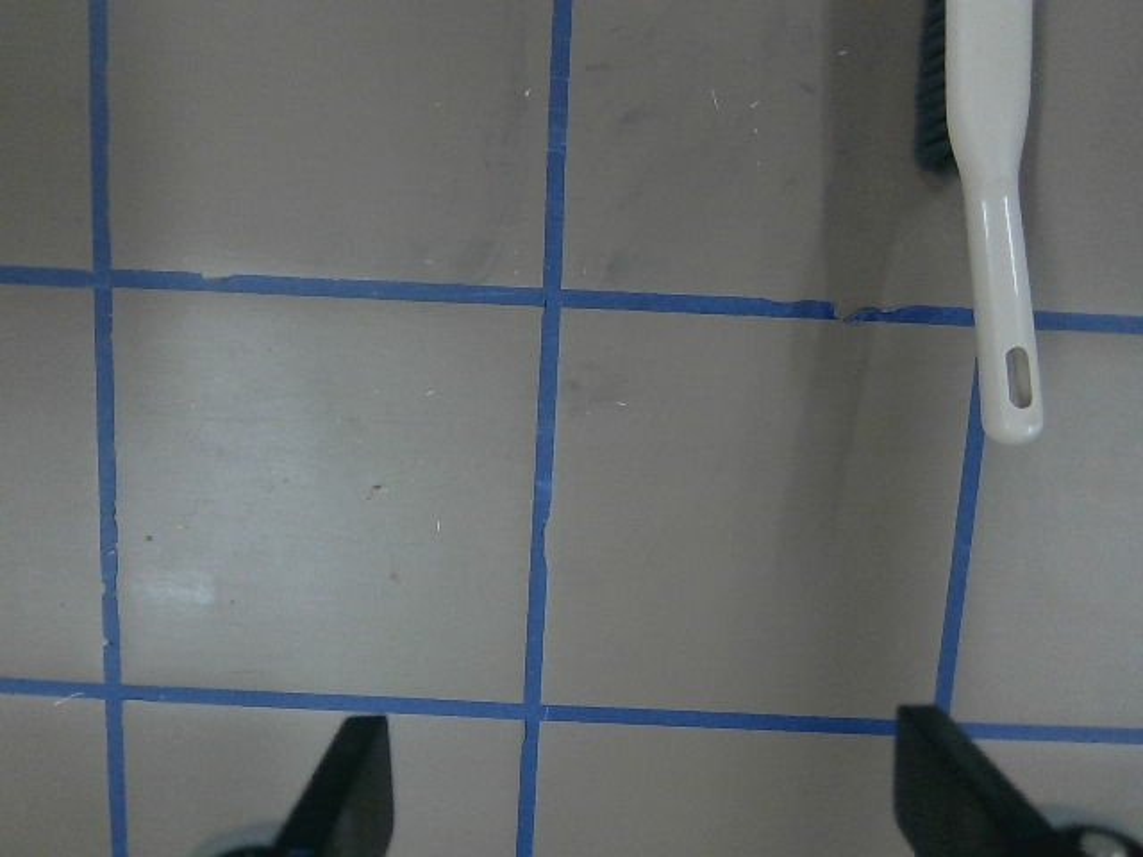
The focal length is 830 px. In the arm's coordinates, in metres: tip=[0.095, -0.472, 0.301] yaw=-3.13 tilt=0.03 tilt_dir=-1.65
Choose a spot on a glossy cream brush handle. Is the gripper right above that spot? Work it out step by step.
Glossy cream brush handle: pixel (986, 31)
Going straight down, the gripper lands at: (599, 494)
Gap right in the image ≈ 0.178 m
Gap up in the image ≈ 0.220 m
Image right, in the arm's axes = (cos(yaw), sin(yaw)) = (cos(-3.13), sin(-3.13)) = (-1.000, -0.012)
Image up, in the arm's axes = (-sin(yaw), cos(yaw)) = (0.012, -1.000)
Move = gap right × image right + gap up × image up = 0.178 × (-1.000, -0.012) + 0.220 × (0.012, -1.000) = (-0.175, -0.222) m
New position = tip + move = (0.095, -0.472) + (-0.175, -0.222) = (-0.080, -0.694) m
Length of the move = √((-0.175)² + (-0.222)²) = 0.283 m
Lined up (within 0.02 m)? 0.283 ≥ 0.02, so no
